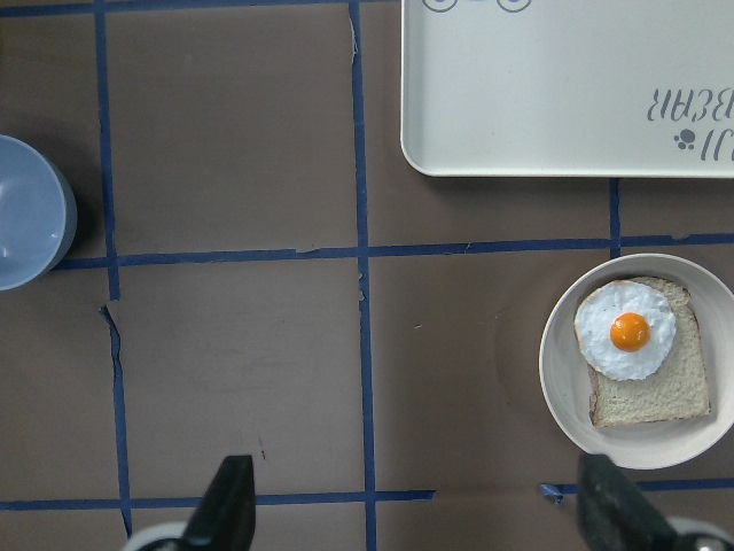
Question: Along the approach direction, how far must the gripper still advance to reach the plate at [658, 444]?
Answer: Approximately 330 mm.

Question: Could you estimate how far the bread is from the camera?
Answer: Approximately 495 mm.

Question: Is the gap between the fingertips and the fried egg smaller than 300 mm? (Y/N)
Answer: N.

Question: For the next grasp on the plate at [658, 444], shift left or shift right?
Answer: Right.

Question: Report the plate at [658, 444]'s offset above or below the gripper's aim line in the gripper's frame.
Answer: Down 137 mm.

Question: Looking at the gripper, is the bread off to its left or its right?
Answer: Right.

